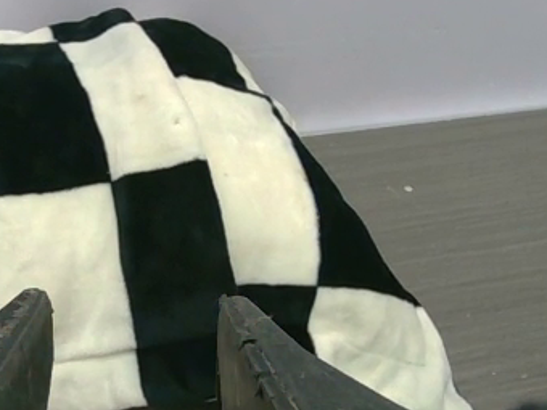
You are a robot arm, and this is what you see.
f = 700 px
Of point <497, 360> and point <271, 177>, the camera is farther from point <497, 360>.
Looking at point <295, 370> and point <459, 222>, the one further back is point <459, 222>.
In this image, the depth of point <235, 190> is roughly 425 mm.
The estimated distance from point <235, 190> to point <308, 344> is 105 mm.
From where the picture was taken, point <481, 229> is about 685 mm away.
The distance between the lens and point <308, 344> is 437 mm.
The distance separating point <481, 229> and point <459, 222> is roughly 20 mm.
